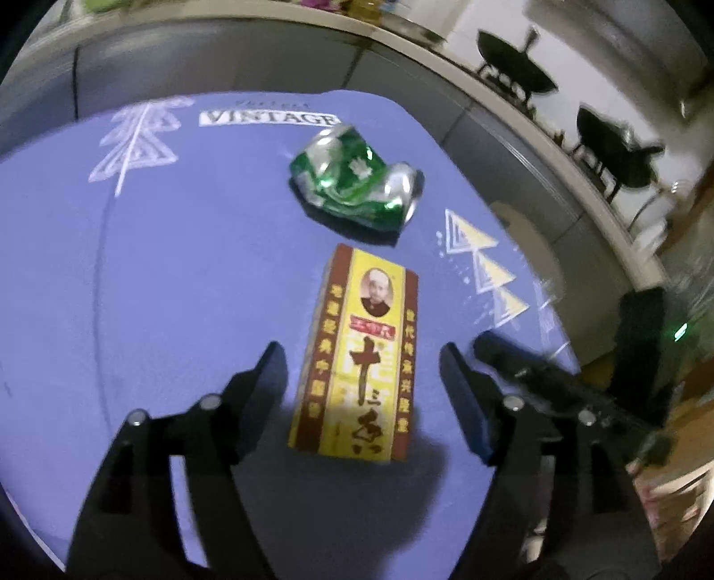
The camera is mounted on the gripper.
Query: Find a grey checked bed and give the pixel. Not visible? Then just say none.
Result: none
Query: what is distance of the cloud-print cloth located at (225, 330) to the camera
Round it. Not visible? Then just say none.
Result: none
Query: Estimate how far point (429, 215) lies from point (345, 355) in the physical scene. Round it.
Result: about 18 centimetres
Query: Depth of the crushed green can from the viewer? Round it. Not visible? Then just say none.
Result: about 19 centimetres
